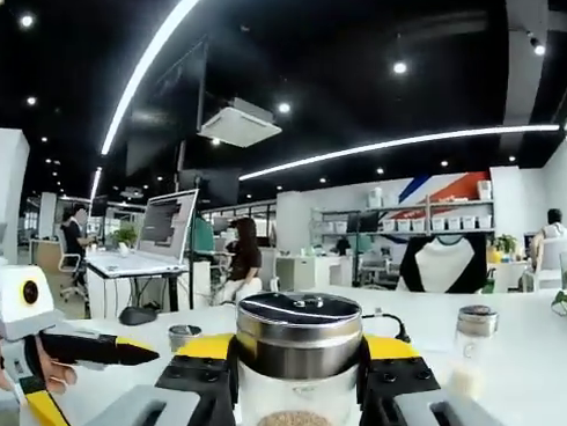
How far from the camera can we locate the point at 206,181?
2021mm

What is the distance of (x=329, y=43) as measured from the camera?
211.0cm

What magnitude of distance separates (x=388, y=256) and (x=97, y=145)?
6568 mm

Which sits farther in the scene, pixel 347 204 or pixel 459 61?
pixel 347 204

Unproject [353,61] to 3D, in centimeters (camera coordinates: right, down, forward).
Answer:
(77.3, -176.0, 234.5)

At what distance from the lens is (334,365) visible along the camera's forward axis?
78 millimetres

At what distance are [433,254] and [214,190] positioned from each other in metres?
1.693

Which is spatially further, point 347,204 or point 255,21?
point 347,204

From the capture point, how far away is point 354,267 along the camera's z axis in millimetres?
3867

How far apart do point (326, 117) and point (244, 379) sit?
154.98 inches

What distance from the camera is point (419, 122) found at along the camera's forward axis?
3.318 metres

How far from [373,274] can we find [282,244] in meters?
2.441

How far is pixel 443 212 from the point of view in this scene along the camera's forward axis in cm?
414.0

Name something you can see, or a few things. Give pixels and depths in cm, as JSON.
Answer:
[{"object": "metal-lidded shaker", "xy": [183, 336], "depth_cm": 24.1}, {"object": "slim bottle", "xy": [470, 349], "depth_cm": 17.5}, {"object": "seasoning bottle", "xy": [299, 395], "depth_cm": 7.5}]

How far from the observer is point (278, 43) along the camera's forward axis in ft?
7.142

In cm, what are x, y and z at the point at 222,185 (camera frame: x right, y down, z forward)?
(-51.5, -23.3, 202.0)

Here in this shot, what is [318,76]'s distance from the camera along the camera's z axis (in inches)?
106.42
